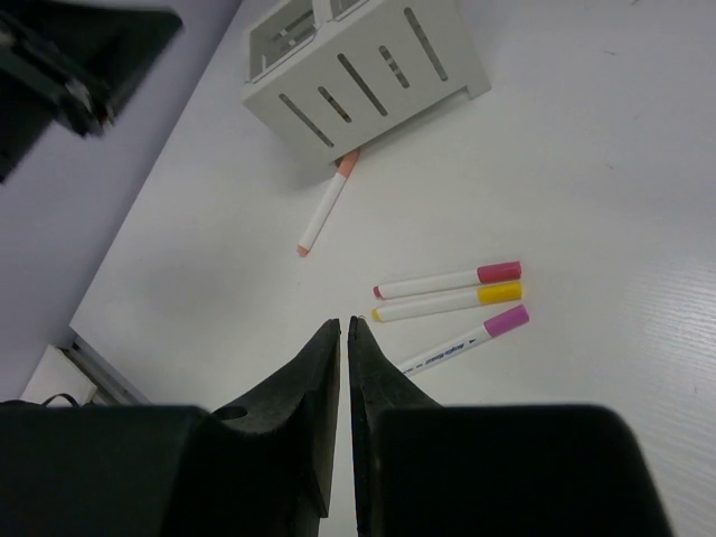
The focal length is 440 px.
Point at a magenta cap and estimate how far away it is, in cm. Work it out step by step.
Position in the image: (516, 318)
Opposite edges: (488, 331), (527, 312)
Size in pixels = sqrt((527 - 488)^2 + (331 - 312)^2) = 43 px
Real size ≈ 3.0 cm
Distance = focal length * real size / size in pixels = 440 * 3.0 / 43 = 30.7 cm
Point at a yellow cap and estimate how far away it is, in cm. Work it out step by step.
Position in the image: (508, 291)
Opposite edges: (478, 297), (522, 290)
Size in pixels = sqrt((522 - 478)^2 + (297 - 290)^2) = 45 px
Real size ≈ 3.1 cm
Distance = focal length * real size / size in pixels = 440 * 3.1 / 45 = 30.3 cm
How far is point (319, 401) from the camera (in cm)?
8.2
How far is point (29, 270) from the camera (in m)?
0.648
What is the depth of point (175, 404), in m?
0.476
